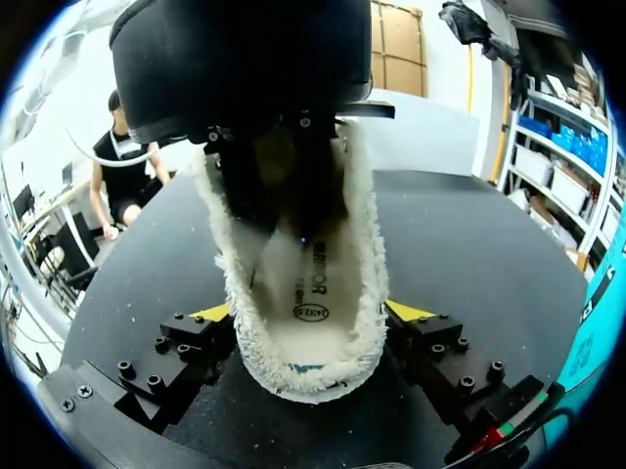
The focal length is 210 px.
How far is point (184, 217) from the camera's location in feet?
0.727

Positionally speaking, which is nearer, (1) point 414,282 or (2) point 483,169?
(1) point 414,282

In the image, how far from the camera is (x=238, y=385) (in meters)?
0.083

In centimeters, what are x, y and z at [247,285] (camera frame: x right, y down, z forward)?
(-3.0, 2.5, 9.1)

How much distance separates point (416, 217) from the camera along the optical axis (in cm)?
21.3

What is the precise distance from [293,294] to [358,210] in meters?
0.054

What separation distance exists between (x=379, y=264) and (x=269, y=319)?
56mm

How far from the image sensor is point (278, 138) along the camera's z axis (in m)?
0.100

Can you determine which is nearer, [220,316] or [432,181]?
[220,316]

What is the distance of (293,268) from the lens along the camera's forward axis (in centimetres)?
12.0

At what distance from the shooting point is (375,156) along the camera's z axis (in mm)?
326

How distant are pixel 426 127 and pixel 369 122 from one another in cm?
11.4

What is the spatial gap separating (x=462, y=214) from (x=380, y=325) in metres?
0.232

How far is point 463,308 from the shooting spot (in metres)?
0.114

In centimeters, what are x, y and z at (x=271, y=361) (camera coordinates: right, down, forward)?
(-1.6, 4.9, 6.7)

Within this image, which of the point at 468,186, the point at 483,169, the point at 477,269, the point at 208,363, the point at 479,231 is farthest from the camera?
the point at 483,169

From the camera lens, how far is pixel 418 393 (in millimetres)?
74

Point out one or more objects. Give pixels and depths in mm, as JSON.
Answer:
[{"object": "shoe", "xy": [366, 284], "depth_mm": 82}]
